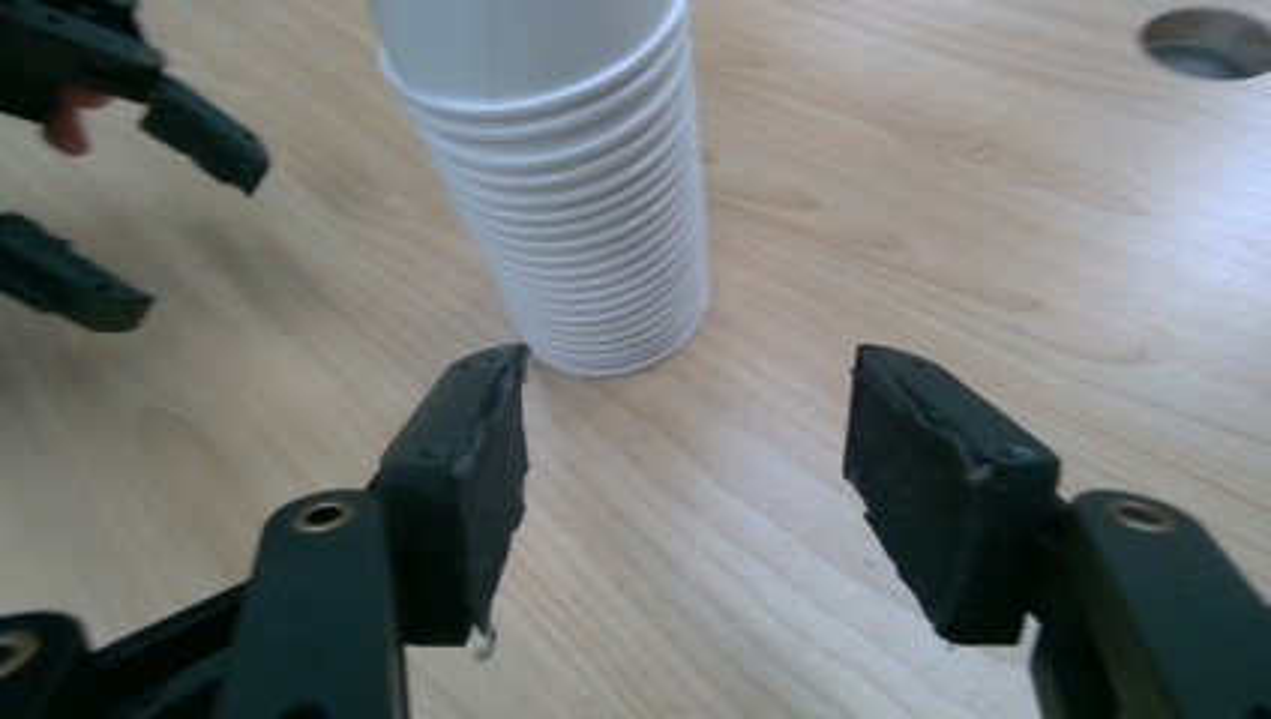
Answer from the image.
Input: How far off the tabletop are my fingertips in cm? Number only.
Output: 9.0
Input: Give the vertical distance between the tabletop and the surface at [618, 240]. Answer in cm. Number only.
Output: 6.3
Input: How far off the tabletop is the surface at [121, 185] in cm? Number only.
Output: 0.0
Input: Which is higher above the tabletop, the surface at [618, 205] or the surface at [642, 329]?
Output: surface at [618, 205]
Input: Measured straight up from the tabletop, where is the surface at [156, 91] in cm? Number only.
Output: 7.5
